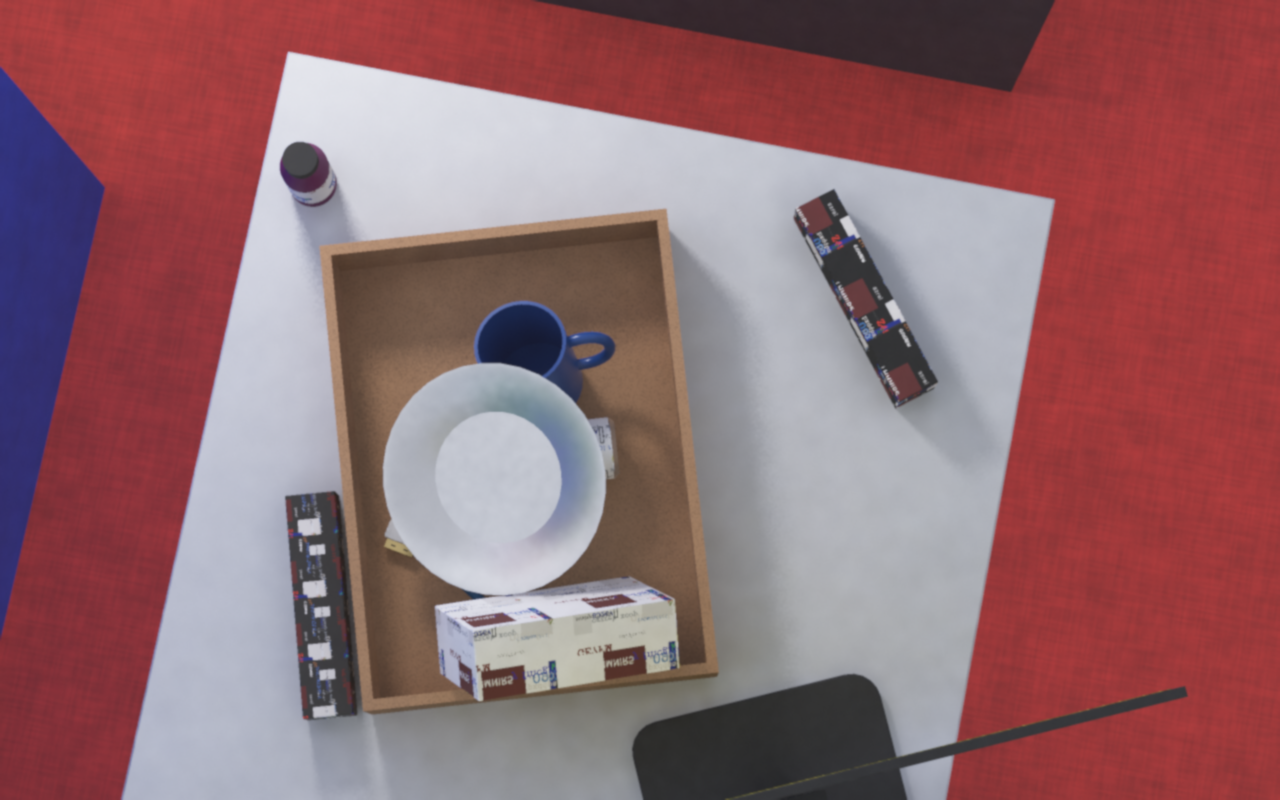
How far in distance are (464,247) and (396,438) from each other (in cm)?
18.1

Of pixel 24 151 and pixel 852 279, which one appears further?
pixel 24 151

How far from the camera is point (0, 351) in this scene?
3123 mm

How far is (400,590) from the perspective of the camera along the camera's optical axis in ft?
8.161

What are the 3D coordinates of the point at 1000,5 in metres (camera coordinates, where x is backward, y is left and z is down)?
(-3.138, -0.395, -0.432)

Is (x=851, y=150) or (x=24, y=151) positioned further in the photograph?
(x=851, y=150)

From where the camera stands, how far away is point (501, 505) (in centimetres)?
243.0

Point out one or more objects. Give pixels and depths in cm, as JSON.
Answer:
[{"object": "plate", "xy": [494, 479], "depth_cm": 242.9}]

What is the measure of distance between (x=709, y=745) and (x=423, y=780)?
0.248 metres

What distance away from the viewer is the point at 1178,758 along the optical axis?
334.9 centimetres

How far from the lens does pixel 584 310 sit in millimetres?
2523

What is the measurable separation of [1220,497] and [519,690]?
1.325 metres

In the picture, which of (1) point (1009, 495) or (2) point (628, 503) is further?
(1) point (1009, 495)

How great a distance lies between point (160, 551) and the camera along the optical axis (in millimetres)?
3392

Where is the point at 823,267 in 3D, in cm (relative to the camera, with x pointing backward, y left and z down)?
(-250.7, -16.1, -11.6)

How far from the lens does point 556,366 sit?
240.9 cm

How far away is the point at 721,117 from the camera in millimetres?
3465

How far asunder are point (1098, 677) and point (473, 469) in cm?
118.3
